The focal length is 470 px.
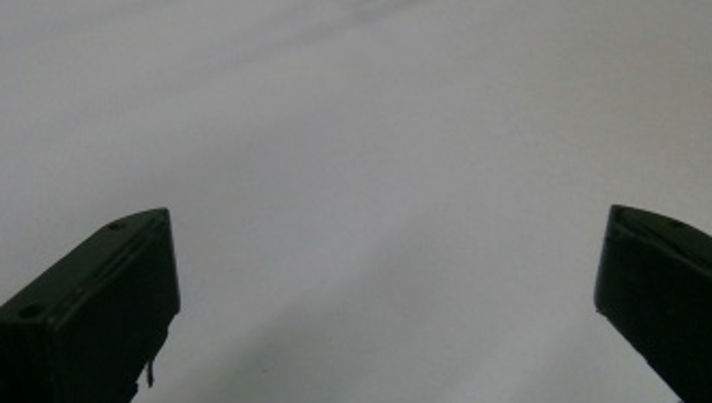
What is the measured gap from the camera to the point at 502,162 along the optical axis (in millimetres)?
198

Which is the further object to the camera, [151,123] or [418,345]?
[151,123]

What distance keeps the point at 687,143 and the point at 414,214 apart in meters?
0.15

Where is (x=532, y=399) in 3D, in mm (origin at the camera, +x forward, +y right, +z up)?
(139, 52, -58)

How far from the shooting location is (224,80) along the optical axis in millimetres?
202

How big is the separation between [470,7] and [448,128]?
106 mm

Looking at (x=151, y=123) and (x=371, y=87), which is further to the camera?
(x=371, y=87)

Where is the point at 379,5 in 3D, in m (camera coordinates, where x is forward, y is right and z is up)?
(0.257, 0.013, 0.108)

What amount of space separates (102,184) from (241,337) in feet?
0.25

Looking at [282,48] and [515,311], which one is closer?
[515,311]

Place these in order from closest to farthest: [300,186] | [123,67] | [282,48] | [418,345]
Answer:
1. [418,345]
2. [300,186]
3. [123,67]
4. [282,48]

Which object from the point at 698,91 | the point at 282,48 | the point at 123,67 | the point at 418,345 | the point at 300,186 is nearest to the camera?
the point at 418,345

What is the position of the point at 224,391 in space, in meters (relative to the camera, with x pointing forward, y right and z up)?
(0.127, -0.036, -0.052)

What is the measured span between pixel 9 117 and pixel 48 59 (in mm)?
36

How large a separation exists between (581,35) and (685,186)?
110 mm

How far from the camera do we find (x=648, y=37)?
0.28 meters

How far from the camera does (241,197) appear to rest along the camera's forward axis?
167mm

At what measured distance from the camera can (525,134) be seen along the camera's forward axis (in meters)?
0.21

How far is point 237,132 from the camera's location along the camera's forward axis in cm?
18.5

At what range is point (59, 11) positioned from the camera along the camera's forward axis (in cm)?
21.3

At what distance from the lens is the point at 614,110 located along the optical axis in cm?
23.2

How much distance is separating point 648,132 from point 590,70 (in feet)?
0.15

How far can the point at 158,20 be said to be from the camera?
220 millimetres
